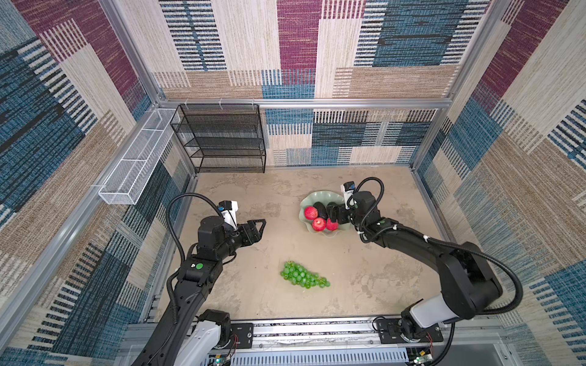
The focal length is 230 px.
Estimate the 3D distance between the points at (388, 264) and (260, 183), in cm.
68.6
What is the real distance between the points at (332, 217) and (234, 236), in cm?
35.4
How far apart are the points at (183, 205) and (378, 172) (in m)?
1.01
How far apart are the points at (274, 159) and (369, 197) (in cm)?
66.1
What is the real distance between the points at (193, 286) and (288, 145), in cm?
81.6
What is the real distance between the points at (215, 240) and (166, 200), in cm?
58.7
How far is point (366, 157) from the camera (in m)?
1.24
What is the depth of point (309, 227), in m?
0.95
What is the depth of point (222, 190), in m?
1.15
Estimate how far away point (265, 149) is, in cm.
115.3
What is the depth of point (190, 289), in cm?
50.0
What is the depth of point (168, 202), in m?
1.03
